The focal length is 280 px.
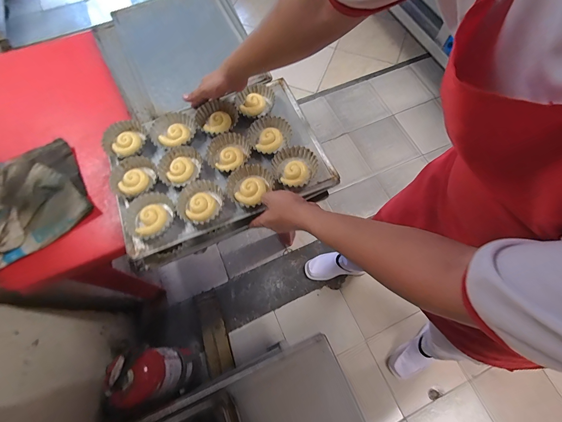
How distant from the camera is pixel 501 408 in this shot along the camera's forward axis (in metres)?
1.08

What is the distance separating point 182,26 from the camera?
860 millimetres

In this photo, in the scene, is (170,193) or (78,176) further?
(78,176)

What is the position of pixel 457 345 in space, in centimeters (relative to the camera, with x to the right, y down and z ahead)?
(38.8, 29.7, 61.5)

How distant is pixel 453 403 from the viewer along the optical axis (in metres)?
1.10

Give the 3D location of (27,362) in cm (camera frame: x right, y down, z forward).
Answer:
(-57.5, 34.4, 63.3)

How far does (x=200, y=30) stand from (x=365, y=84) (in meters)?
1.20

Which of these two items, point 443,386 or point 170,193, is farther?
point 443,386

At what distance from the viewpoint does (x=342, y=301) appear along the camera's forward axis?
1204mm

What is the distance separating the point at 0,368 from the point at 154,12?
39.96 inches

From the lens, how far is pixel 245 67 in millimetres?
524

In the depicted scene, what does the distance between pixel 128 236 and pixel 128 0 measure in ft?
8.23

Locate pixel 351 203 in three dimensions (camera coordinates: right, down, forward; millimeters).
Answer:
(354, -36, 1404)

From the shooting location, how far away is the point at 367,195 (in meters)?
1.43

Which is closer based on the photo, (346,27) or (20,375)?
(346,27)

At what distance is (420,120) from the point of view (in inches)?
63.41

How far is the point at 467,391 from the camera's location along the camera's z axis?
3.645 ft

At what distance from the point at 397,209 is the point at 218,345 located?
845mm

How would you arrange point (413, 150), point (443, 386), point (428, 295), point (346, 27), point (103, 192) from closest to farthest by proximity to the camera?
1. point (428, 295)
2. point (346, 27)
3. point (103, 192)
4. point (443, 386)
5. point (413, 150)

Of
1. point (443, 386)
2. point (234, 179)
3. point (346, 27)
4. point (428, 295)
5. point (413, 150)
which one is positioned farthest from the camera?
point (413, 150)

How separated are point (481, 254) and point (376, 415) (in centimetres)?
115.0

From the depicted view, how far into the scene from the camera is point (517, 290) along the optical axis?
0.20 meters

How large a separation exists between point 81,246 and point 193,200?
30.2 centimetres
